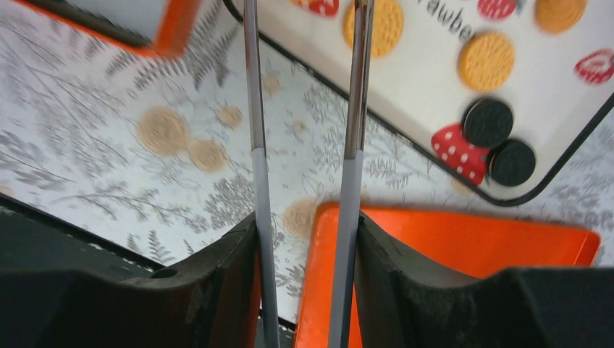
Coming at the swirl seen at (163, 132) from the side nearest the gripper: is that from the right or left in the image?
right
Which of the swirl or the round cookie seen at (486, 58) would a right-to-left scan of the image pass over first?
the round cookie
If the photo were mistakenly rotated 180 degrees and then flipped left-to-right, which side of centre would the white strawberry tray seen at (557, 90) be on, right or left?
right
